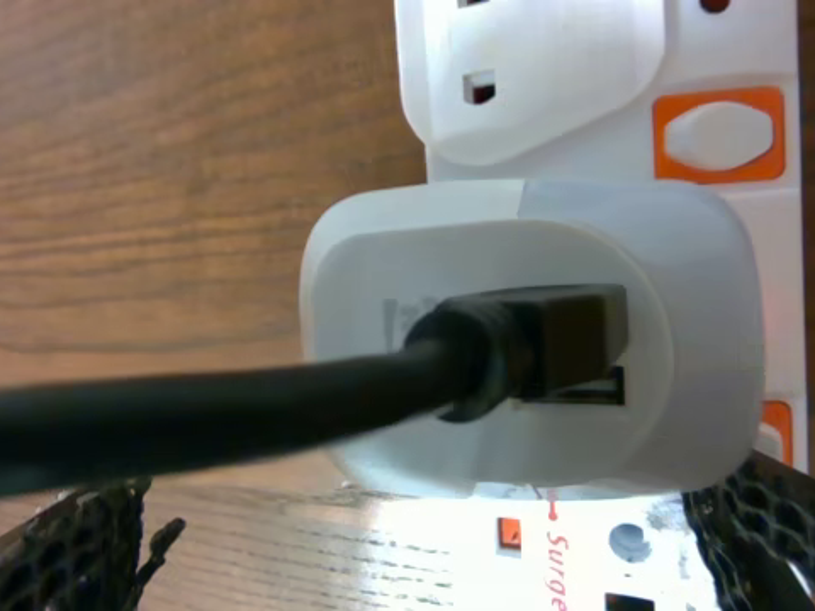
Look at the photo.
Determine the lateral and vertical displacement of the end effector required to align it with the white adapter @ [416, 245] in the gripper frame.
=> You'd move 0.4 cm to the right and 4.5 cm up.
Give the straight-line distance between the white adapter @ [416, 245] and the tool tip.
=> The gap is 4.6 cm.
